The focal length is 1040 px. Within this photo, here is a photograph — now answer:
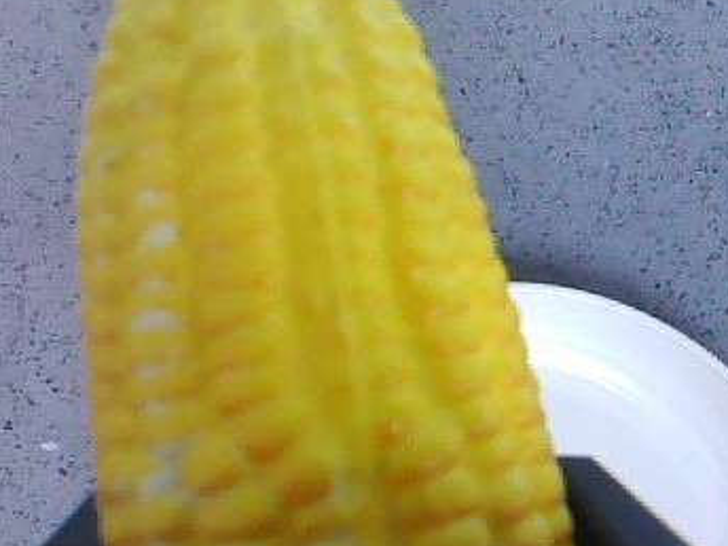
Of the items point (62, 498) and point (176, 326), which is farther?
point (62, 498)

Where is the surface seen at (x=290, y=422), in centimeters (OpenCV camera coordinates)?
(-0.6, 1.2, 8.5)

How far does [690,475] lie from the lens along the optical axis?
13.78 inches

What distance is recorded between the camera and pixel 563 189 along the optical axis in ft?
1.259

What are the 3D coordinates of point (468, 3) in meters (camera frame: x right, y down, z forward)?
(0.040, -0.104, 0.404)

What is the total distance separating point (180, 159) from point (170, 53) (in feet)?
0.033

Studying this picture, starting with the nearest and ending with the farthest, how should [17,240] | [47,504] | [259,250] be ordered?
[259,250], [47,504], [17,240]

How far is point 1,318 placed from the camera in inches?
14.39

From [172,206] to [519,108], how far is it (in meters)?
0.317

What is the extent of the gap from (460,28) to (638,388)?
0.495 feet

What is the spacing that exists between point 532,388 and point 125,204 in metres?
0.042

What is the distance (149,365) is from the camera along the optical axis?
89 mm

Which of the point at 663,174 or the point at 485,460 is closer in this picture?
the point at 485,460

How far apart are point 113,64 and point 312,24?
20mm

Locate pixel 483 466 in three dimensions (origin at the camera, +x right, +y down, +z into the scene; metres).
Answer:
(0.010, 0.017, 0.091)

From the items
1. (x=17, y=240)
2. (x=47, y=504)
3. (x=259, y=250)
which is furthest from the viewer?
(x=17, y=240)

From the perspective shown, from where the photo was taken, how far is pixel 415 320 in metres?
0.091

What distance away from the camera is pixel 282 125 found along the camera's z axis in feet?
0.296

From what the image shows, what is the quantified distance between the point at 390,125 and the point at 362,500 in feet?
0.110

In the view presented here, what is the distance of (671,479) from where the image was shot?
0.350m

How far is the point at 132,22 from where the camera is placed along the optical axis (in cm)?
9.6

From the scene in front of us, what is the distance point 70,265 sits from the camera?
0.372 metres

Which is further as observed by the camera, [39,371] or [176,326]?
[39,371]
